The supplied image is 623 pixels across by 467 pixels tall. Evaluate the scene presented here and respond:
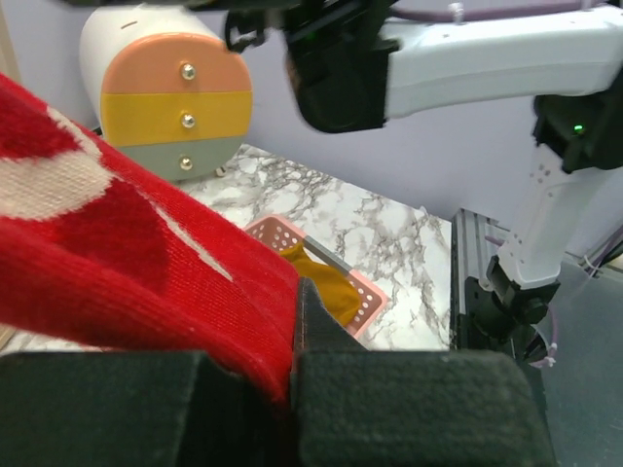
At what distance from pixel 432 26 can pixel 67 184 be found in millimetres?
266

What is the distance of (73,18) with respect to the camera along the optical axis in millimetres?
595

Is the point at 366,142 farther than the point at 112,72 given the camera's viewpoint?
Yes

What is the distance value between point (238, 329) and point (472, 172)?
796 mm

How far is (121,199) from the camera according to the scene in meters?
0.08

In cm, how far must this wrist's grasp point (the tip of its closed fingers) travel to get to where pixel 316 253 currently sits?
37.9

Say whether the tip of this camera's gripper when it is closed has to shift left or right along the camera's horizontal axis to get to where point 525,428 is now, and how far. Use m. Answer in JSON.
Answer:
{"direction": "right", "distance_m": 0.023}

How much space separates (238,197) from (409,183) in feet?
1.23

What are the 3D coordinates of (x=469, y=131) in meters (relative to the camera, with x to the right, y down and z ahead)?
(0.298, -0.205, 0.729)

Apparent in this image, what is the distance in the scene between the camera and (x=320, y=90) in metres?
0.24

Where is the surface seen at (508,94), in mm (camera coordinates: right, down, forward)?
(146, -108, 285)

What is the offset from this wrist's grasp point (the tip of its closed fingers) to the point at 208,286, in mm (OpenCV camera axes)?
(-16, -8, -67)

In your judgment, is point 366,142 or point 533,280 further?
point 366,142

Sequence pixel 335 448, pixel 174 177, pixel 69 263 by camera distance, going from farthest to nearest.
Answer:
pixel 174 177 > pixel 69 263 > pixel 335 448

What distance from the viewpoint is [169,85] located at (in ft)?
1.76

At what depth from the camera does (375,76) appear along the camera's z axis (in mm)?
249

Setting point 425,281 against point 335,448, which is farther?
point 425,281

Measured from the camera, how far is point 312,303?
0.12m

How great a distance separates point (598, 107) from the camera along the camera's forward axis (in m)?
0.31

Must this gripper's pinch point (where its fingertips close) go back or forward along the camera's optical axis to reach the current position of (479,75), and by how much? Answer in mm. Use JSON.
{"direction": "forward", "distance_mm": 121}

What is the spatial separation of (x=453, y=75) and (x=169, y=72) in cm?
41.2

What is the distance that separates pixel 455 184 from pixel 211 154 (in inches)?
19.68

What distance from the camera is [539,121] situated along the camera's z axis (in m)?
0.37

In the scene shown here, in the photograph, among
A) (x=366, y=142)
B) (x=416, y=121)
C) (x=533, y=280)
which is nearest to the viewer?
(x=533, y=280)

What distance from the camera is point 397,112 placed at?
0.27m

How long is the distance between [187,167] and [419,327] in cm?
45.2

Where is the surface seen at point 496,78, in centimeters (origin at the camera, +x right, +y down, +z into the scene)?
(13.2, -11.6, 27.4)
